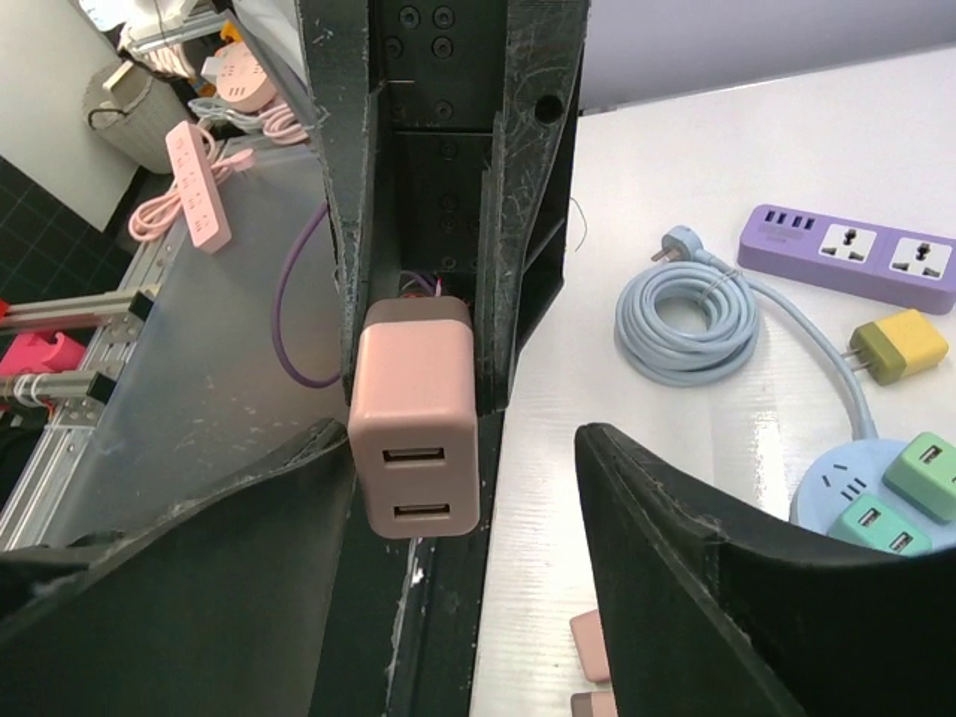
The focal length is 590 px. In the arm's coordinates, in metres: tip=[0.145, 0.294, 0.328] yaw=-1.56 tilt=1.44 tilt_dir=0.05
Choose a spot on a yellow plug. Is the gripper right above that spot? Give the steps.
Yellow plug: at (901, 344)
Spot straight below the gripper: (464, 427)
Offset right in the image ≈ 0.223 m
Offset up in the image ≈ 0.161 m
Image right, in the arm's axes = (cos(yaw), sin(yaw)) = (cos(-1.56), sin(-1.56)) = (0.011, -1.000)
Image up, in the arm's axes = (-sin(yaw), cos(yaw)) = (1.000, 0.011)
Move = offset right × image right + offset up × image up = 0.223 × (0.011, -1.000) + 0.161 × (1.000, 0.011) = (0.163, -0.221) m
Target = tip + move = (0.145, 0.294) + (0.163, -0.221) = (0.308, 0.073) m
Length of the move = √(0.163² + (-0.221)²) = 0.275 m
Lined up (within 0.02 m)? 0.275 ≥ 0.02, so no
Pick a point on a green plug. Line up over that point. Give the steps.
Green plug: at (868, 523)
Spot straight below the gripper: (464, 427)
Offset right in the image ≈ 0.151 m
Offset up in the image ≈ 0.029 m, ignoring height (the point only appears below the landing spot because of the viewpoint)
Image right, in the arm's axes = (cos(yaw), sin(yaw)) = (cos(-1.56), sin(-1.56)) = (0.011, -1.000)
Image up, in the arm's axes = (-sin(yaw), cos(yaw)) = (1.000, 0.011)
Move = offset right × image right + offset up × image up = 0.151 × (0.011, -1.000) + 0.029 × (1.000, 0.011) = (0.031, -0.151) m
Target = tip + move = (0.145, 0.294) + (0.031, -0.151) = (0.176, 0.143) m
Length of the move = √(0.031² + (-0.151)²) = 0.154 m
Lined up before the move (within 0.02 m)? 0.154 ≥ 0.02, so no
